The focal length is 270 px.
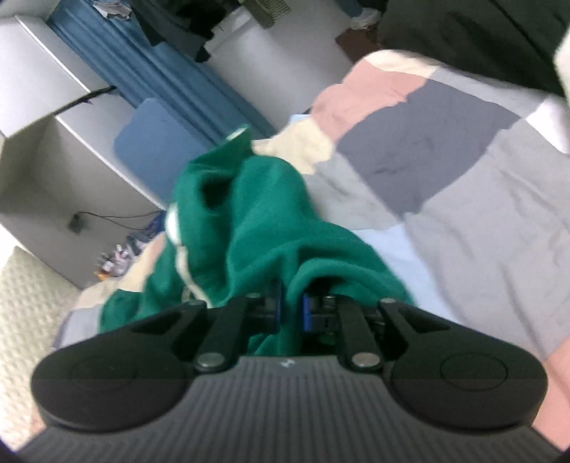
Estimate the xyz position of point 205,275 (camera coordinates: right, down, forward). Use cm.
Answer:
(-9.3, 5.8, 27.7)

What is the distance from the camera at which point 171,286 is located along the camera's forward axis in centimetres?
37.0

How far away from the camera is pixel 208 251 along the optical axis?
272mm

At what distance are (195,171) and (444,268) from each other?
0.943 ft

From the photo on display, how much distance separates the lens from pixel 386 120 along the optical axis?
11.87 inches

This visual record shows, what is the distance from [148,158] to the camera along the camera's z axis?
1.200m

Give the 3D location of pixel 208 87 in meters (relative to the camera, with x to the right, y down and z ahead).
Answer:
(-0.607, -1.021, 1.741)

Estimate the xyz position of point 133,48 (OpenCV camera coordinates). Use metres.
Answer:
(-1.193, -1.325, 1.427)

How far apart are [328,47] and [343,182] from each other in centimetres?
209.1

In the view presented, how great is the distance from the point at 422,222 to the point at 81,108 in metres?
1.731

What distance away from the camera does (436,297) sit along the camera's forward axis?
160mm

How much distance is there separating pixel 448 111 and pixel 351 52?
6.189ft

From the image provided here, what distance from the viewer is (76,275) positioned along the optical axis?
103.9 cm

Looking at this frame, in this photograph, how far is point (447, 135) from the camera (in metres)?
0.230

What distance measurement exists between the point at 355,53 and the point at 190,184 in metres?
1.919

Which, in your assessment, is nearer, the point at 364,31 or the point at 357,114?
the point at 357,114

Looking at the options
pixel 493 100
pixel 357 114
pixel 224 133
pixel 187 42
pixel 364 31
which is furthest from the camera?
pixel 224 133

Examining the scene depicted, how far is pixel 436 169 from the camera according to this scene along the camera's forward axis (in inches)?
8.68

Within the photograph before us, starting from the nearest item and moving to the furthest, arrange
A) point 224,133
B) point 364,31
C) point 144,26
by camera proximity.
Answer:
point 144,26 → point 364,31 → point 224,133

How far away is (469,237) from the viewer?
167 mm

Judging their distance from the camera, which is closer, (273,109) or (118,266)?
(118,266)

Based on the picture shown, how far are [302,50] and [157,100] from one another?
133.0cm

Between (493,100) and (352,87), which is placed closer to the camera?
(493,100)
